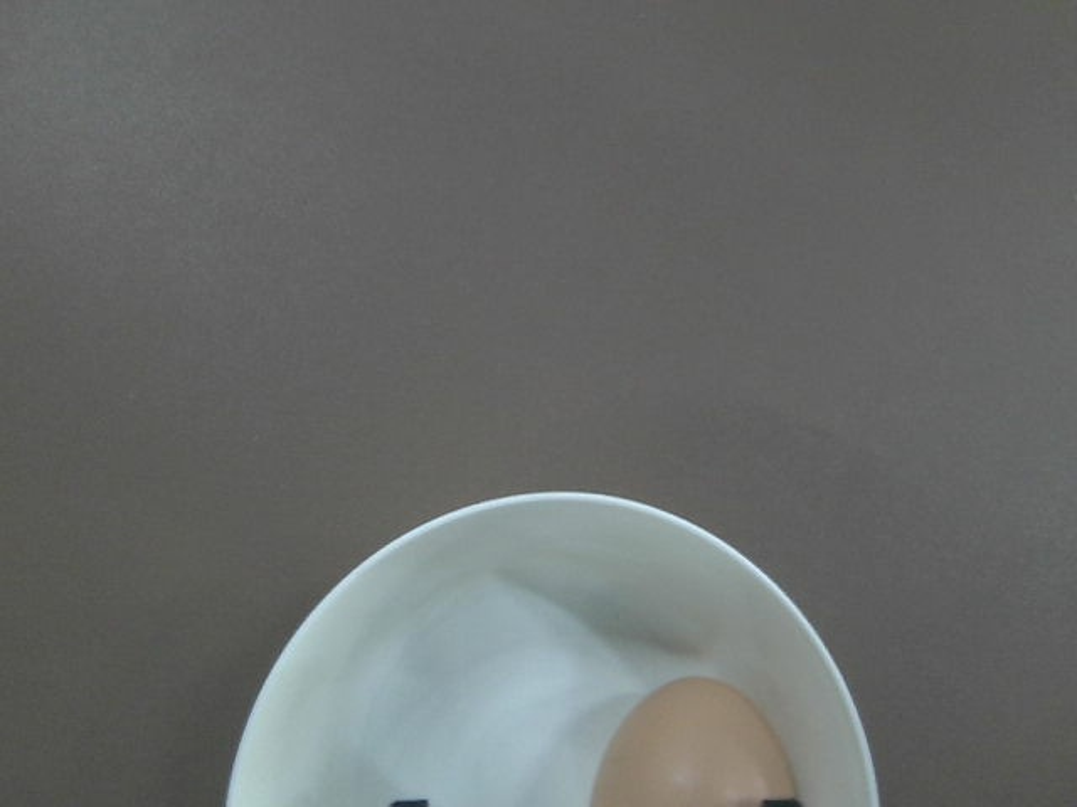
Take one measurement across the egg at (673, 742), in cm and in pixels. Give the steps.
Real size ≈ 3.5 cm
Edge pixels: (610, 742), (778, 742)
Size in the image = 778 - 610 = 168 px
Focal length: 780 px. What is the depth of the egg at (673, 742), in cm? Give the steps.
Distance = focal length · real size / size in the image = 780 · 3.5 / 168 = 16.2 cm
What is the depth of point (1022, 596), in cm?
20.7
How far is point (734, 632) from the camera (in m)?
0.169
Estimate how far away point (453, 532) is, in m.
0.154
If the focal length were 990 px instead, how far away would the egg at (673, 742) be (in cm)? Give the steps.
Distance = focal length · real size / size in the image = 990 · 3.5 / 168 = 20.6 cm
